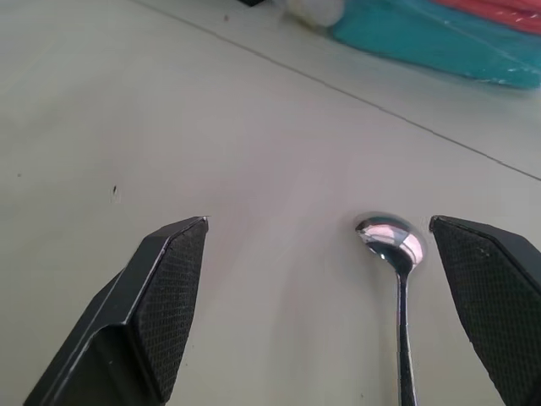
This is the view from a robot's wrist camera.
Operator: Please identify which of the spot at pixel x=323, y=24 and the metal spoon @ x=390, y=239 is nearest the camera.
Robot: For the spot at pixel x=323, y=24 versus the metal spoon @ x=390, y=239, closer to the camera is the metal spoon @ x=390, y=239.
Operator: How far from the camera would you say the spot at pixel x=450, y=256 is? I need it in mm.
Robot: Along the camera's viewing axis, the spot at pixel x=450, y=256 is 91mm out.
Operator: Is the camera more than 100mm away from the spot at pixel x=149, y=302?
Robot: No
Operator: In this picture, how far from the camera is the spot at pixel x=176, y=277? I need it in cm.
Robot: From where the picture was taken, the spot at pixel x=176, y=277 is about 7.5cm away.
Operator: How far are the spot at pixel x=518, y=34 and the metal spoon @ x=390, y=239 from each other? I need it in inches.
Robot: The distance separating the spot at pixel x=518, y=34 and the metal spoon @ x=390, y=239 is roughly 10.1in.
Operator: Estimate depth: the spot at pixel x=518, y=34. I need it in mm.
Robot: The camera is separated from the spot at pixel x=518, y=34 by 290mm.
